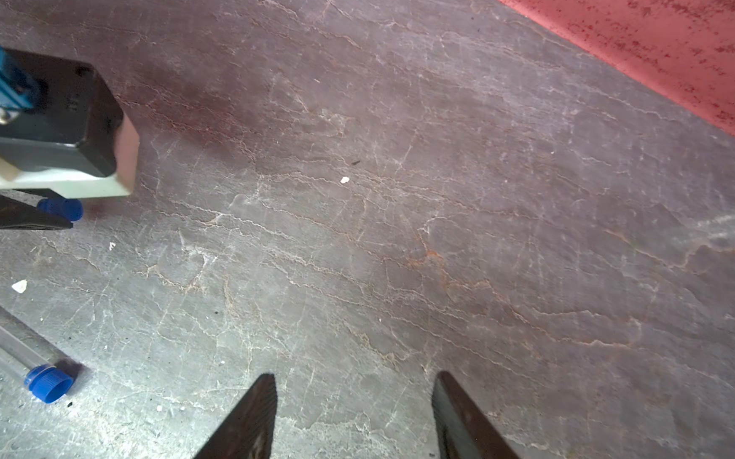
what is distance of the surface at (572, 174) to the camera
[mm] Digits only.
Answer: 288
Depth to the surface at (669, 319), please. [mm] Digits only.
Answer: 261
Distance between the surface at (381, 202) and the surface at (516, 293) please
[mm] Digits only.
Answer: 133
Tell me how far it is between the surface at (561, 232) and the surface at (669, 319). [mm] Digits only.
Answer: 112
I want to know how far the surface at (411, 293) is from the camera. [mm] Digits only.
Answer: 229
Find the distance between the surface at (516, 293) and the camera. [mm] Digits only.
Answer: 244
